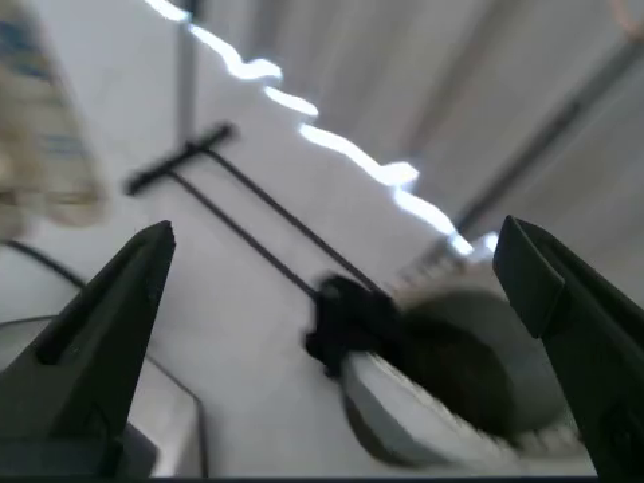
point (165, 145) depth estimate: 1.25 m
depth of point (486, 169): 1.21 m
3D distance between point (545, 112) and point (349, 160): 0.59 m
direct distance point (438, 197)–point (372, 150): 0.26 m
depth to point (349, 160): 1.42 m
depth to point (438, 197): 1.36 m
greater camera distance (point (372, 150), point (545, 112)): Point (372, 150)
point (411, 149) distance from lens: 1.33 m
